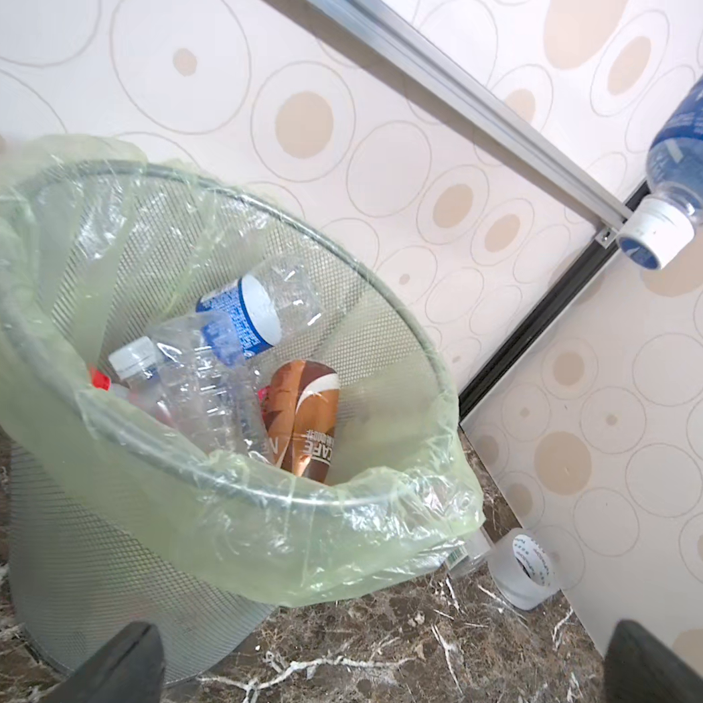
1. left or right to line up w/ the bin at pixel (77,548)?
left
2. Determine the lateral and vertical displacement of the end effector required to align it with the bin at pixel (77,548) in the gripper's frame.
left by 15.1cm and down by 7.9cm
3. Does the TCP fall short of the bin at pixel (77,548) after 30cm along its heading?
no
